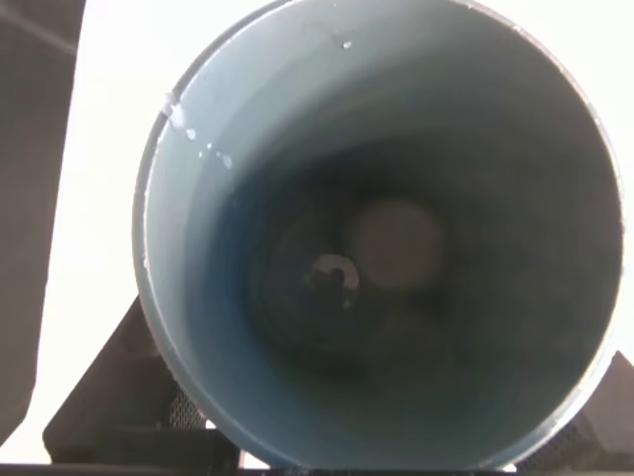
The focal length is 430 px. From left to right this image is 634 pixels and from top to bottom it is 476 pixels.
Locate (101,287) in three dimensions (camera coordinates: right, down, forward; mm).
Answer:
(-233, 54, 459)

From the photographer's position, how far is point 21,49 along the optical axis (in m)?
0.28

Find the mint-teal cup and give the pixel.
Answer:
[378, 238]

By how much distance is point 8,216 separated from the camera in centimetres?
34.2

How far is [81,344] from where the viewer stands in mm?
511

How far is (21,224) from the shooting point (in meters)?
0.36

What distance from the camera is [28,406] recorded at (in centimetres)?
54.1

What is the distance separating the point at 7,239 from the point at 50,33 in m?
0.17

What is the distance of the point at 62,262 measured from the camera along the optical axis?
0.44 meters

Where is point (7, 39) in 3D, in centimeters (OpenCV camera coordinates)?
(-19.0, -12.2, 26.0)

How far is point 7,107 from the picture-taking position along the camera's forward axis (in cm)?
28.8

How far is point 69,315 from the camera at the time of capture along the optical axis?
482mm
